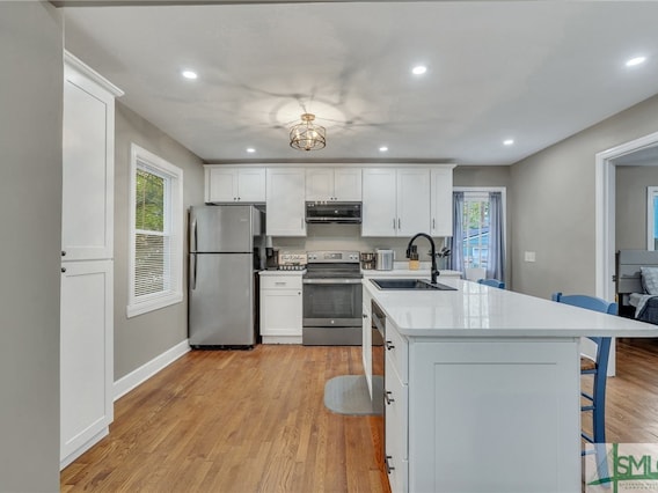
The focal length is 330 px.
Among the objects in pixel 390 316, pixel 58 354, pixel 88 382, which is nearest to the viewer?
pixel 58 354

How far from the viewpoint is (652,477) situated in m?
1.75

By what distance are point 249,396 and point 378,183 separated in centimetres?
301

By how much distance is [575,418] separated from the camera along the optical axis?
1.16 meters

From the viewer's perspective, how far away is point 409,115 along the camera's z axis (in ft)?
9.60

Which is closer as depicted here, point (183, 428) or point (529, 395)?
point (529, 395)

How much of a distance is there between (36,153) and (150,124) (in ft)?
8.50

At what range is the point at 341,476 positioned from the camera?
5.69ft

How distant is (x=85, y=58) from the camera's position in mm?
2104

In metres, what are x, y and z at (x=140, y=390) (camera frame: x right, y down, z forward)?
(-1.60, 1.23, 2.83)

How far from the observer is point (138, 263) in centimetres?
314

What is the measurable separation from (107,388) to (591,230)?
14.1 feet

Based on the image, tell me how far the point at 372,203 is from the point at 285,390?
8.58ft

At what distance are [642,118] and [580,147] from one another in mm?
708

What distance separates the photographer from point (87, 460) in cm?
190

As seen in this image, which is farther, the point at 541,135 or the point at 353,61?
the point at 541,135

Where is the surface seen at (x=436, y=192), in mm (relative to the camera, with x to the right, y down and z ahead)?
(1445, -722, 4424)

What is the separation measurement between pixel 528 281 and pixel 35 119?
4.98 m

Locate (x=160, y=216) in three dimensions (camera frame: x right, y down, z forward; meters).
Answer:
(-1.79, -0.31, 3.56)

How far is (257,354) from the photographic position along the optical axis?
3782 mm

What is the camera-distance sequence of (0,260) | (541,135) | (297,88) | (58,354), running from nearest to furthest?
(0,260) < (58,354) < (297,88) < (541,135)

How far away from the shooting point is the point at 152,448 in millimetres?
2005

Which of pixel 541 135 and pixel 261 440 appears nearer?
pixel 261 440
